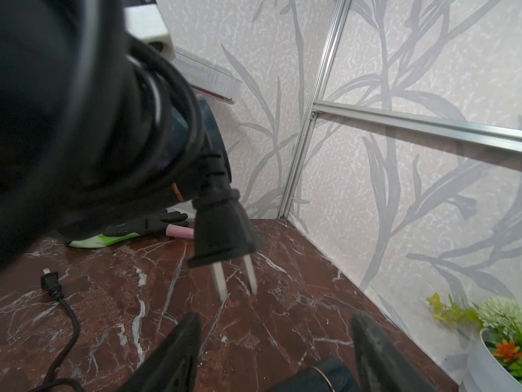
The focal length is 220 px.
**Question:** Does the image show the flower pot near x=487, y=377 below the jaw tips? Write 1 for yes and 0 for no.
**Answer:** 1

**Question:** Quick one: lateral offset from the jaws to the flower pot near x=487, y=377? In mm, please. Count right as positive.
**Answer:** 284

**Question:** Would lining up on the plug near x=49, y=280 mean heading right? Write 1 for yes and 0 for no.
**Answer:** 0

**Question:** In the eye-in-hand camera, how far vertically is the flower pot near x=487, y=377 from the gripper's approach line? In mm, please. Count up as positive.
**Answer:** -249

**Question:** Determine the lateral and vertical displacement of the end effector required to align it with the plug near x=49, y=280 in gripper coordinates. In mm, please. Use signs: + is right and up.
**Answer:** [-332, -165]

